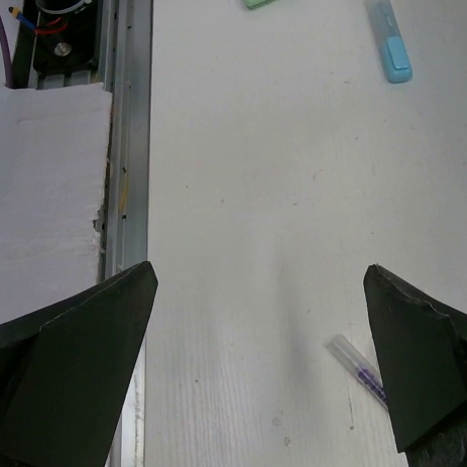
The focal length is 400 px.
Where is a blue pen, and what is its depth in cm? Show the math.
Position in the image: (397, 68)
Opposite edges: (375, 40), (399, 33)
Span in the image = √((399 − 375)² + (40 − 33)²) = 25 px
Actual span ≈ 2.5 cm
Distance = focal length × actual span ÷ span in the image = 400 × 2.5 ÷ 25 = 40.0 cm
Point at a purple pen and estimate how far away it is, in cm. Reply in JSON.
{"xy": [341, 348], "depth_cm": 30.7}
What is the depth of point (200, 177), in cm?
37.1
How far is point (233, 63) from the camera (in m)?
0.419
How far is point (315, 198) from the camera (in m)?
0.355
